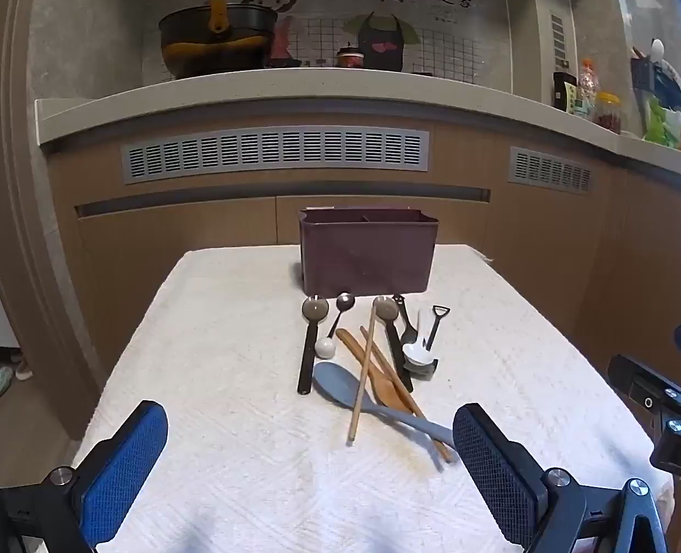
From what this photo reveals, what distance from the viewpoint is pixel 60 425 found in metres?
0.703

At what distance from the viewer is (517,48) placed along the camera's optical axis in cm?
96.5

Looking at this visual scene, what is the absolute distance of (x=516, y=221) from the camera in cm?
69.6

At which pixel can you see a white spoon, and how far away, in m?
[418, 352], 0.340 m

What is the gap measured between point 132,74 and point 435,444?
127.8 cm

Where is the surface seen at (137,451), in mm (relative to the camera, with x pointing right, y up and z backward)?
(-60, -52, -77)

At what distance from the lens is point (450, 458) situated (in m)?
0.224

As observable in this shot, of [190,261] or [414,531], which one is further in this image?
[190,261]

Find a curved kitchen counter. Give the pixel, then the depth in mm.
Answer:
(253, 91), 508 mm

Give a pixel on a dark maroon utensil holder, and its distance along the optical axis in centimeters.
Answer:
[367,253], 44.4 centimeters

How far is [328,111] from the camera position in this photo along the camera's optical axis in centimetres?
56.3

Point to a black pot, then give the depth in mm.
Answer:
(217, 39), 593 mm

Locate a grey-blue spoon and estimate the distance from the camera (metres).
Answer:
(341, 383), 0.290 metres

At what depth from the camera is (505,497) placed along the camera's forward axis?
68 millimetres

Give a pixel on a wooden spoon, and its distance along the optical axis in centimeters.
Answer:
[377, 371], 31.7 centimeters

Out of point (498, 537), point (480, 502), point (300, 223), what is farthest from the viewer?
point (300, 223)

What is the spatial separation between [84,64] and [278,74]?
585mm

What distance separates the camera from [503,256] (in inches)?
28.60

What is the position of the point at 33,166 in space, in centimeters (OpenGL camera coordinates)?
(-61.2, 24.5, -45.0)

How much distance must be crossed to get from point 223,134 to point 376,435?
0.548m

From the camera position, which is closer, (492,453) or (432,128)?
(492,453)

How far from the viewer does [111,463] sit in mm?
64

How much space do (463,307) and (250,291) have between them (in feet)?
0.988
